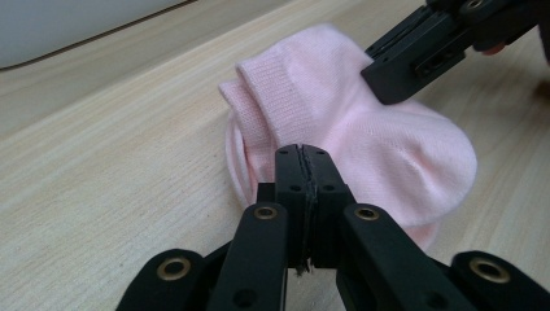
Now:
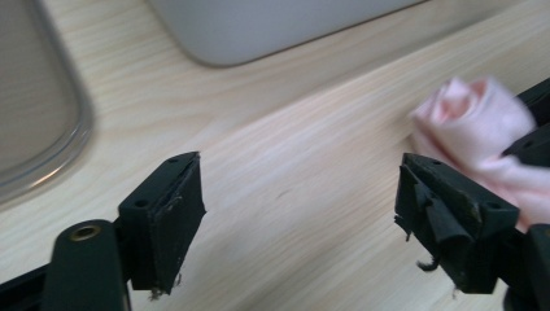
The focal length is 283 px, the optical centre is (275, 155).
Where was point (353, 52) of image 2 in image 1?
[175, 33]
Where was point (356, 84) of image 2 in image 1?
[171, 66]
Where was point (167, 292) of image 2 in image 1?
on the gripper
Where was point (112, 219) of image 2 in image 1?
out of view
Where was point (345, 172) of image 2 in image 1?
[136, 168]
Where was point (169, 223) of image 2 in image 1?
on the gripper
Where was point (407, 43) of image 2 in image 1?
[242, 15]
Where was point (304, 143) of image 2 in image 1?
[89, 143]
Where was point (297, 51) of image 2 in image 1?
[104, 41]
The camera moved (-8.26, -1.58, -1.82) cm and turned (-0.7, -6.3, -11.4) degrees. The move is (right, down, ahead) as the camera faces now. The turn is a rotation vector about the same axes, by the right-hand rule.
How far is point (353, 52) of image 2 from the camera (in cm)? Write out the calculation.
Match in image 1: (175, 33)
Lens distortion: small
Corrected for the turn = (175, 33) rotated by (0.7, 6.3, 11.4) degrees = (234, 18)
Shift in x = 234 - 353 = -119 px
Pixels from centre = 234 - 275 = -41 px
Depth = (focal length * move right - pixels from centre * move ahead) / shift = (283 * (-8.26) - (-41) * (-1.82)) / (-119) = (-2337.58 - 74.62) / (-119) = -2412.2 / (-119) = 20.3 cm
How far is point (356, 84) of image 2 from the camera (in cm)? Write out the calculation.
Match in image 1: (171, 66)
Lens distortion: small
Corrected for the turn = (171, 66) rotated by (0.7, 6.3, 11.4) degrees = (224, 50)
Shift in x = 224 - 356 = -132 px
Pixels from centre = 224 - 275 = -51 px
Depth = (focal length * move right - pixels from centre * move ahead) / shift = (283 * (-8.26) - (-51) * (-1.82)) / (-132) = (-2337.58 - 92.82) / (-132) = -2430.4 / (-132) = 18.4 cm
